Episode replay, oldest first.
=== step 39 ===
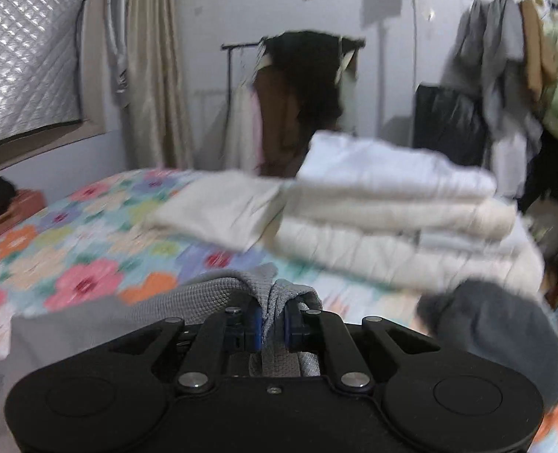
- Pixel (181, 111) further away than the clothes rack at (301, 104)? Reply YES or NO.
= YES
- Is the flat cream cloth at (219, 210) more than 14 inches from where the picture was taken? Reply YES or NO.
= YES
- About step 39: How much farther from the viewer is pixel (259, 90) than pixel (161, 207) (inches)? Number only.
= 19.0
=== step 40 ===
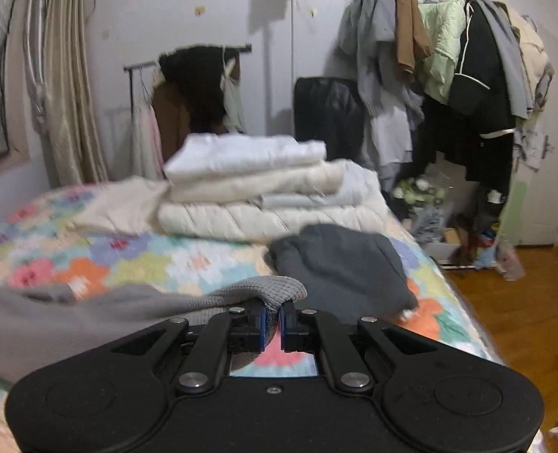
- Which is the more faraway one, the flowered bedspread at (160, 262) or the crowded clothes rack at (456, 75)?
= crowded clothes rack
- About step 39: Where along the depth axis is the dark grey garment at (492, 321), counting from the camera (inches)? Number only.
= 10.2
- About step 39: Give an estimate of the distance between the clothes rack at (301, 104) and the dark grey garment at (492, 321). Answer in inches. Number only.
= 39.4
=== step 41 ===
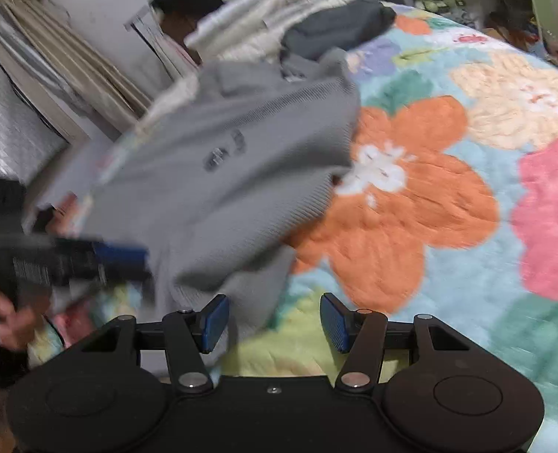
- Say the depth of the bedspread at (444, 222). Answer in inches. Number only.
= 4.9
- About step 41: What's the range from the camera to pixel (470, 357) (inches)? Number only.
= 2.2
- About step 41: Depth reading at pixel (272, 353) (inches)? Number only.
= 5.5
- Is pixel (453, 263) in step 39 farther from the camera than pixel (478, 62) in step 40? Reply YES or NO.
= NO
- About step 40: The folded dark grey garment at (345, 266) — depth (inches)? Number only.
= 16.7
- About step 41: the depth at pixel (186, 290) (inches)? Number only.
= 6.8
